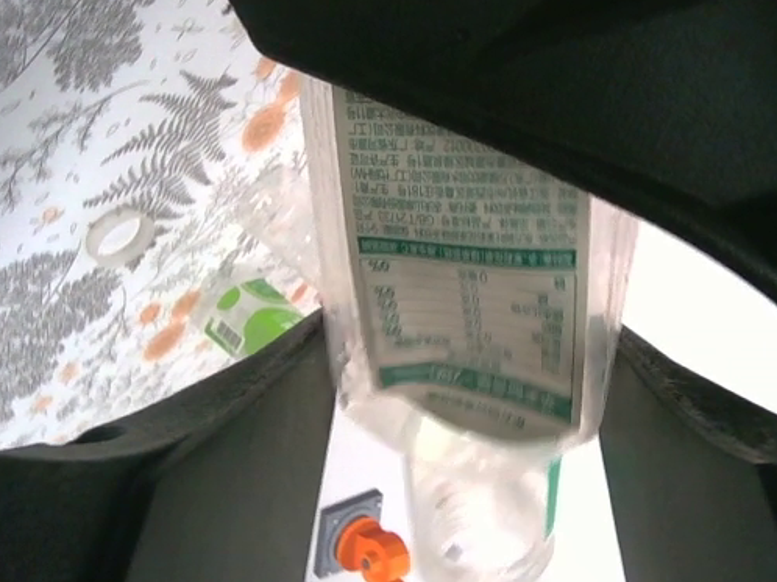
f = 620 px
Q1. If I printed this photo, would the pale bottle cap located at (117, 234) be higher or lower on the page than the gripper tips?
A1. The pale bottle cap located at (117, 234) is higher in the photo.

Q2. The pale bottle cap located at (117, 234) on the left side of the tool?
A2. Yes

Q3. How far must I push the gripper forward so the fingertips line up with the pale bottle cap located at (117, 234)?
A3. Depth-wise, along the approach, the pale bottle cap located at (117, 234) lies in front of the fingers by 6.9 inches.

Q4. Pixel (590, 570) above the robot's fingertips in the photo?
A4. No.

